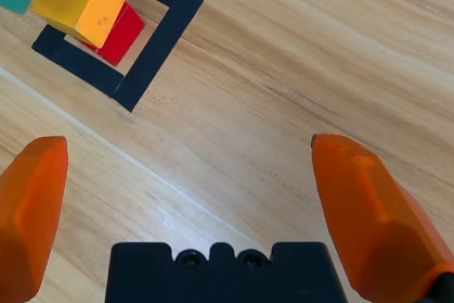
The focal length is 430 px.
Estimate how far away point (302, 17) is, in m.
0.30
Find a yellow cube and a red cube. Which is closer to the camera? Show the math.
Yellow cube: pixel (80, 0), depth ~ 25.0 cm
Red cube: pixel (128, 25), depth ~ 30.3 cm
Comparison: 25.0 < 30.3
Closer: yellow cube
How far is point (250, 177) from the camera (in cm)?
29.7
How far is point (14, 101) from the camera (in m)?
0.34
